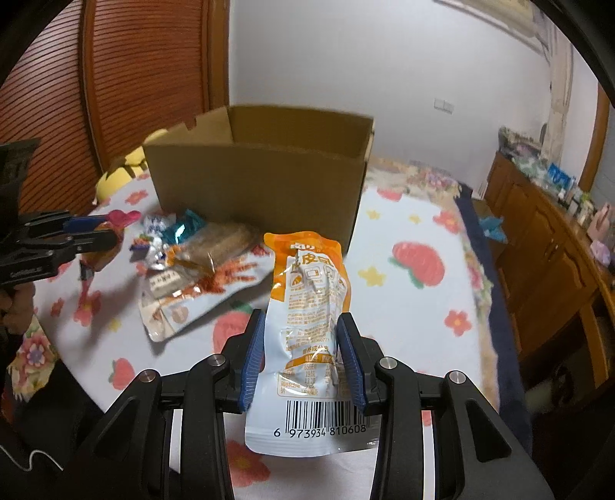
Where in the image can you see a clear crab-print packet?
[192,296]

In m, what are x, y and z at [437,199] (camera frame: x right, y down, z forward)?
(0.661, -0.267, 0.993)

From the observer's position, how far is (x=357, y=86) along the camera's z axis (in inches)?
60.63

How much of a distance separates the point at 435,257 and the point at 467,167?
78.89 inches

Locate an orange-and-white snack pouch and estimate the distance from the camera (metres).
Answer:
[308, 315], 0.115 metres

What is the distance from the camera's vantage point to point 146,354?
17.9 cm

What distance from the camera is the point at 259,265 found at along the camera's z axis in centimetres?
24.1

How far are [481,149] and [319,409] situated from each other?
2264mm

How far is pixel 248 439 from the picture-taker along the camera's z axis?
7.8 cm

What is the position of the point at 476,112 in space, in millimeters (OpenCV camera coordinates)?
(1424, -1155, 1260)

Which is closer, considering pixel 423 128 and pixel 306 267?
pixel 306 267

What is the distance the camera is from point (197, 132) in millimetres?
355

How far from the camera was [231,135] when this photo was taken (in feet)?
1.48

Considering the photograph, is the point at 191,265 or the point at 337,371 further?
the point at 191,265

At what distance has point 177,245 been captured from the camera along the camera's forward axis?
0.27 metres

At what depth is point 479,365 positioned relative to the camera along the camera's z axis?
0.575ft

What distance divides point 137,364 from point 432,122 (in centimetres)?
217.3

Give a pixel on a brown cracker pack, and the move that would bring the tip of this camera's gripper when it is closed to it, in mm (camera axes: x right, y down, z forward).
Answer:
(223, 246), offset (-82, -45, 108)

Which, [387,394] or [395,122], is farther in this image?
[395,122]

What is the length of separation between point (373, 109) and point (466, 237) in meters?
1.41
